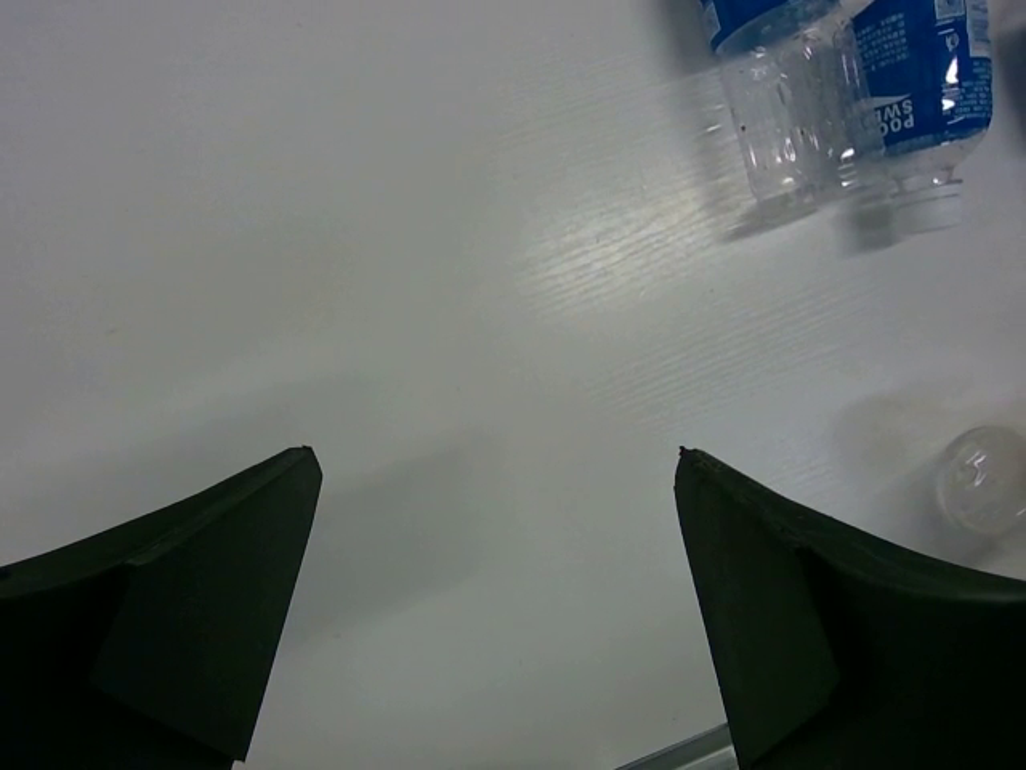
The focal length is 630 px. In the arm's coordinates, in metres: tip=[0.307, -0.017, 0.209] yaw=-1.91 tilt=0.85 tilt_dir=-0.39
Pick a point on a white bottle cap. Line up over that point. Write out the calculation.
White bottle cap: at (927, 209)
Going straight down, the gripper lands at: (487, 410)
Error right in the image ≈ 0.230 m
Error up in the image ≈ 0.103 m
Image right, in the arm's axes = (cos(yaw), sin(yaw)) = (cos(-1.91), sin(-1.91)) = (-0.333, -0.943)
Image up, in the arm's axes = (-sin(yaw), cos(yaw)) = (0.943, -0.333)
Move = error right · image right + error up · image up = 0.230 · (-0.333, -0.943) + 0.103 · (0.943, -0.333) = (0.021, -0.251) m
New position = tip + move = (0.307, -0.017) + (0.021, -0.251) = (0.328, -0.268) m
Distance to move = √(0.021² + (-0.251)²) = 0.252 m
Already lined up (within 0.02 m)? 0.252 ≥ 0.02, so no
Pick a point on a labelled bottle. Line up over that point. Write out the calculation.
Labelled bottle: at (795, 89)
Going straight down, the gripper lands at: (487, 410)
Error right in the image ≈ 0.172 m
Error up in the image ≈ 0.175 m
Image right, in the arm's axes = (cos(yaw), sin(yaw)) = (cos(-1.91), sin(-1.91)) = (-0.333, -0.943)
Image up, in the arm's axes = (-sin(yaw), cos(yaw)) = (0.943, -0.333)
Move = error right · image right + error up · image up = 0.172 · (-0.333, -0.943) + 0.175 · (0.943, -0.333) = (0.108, -0.220) m
New position = tip + move = (0.307, -0.017) + (0.108, -0.220) = (0.415, -0.237) m
Distance to move = √(0.108² + (-0.220)²) = 0.245 m
Already lined up (within 0.02 m)? 0.245 ≥ 0.02, so no
